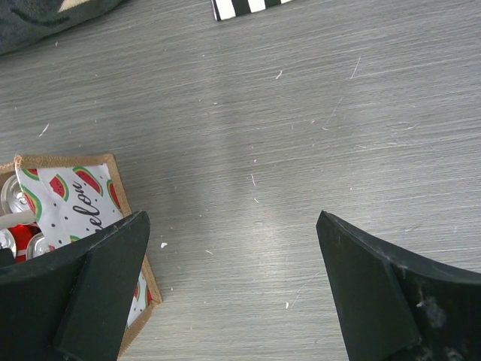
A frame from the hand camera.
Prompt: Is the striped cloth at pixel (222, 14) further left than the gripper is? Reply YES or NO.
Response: YES

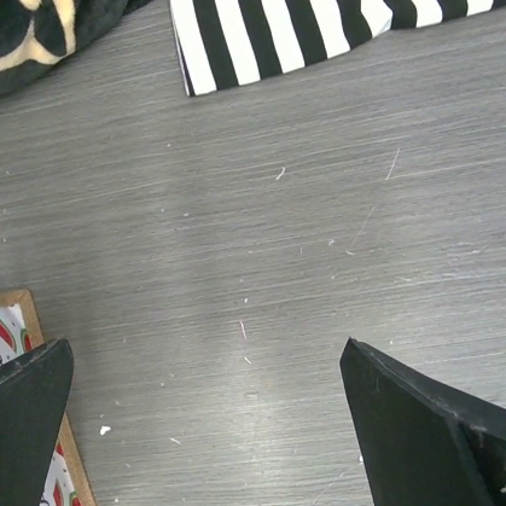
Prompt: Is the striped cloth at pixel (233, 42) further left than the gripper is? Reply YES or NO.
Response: NO

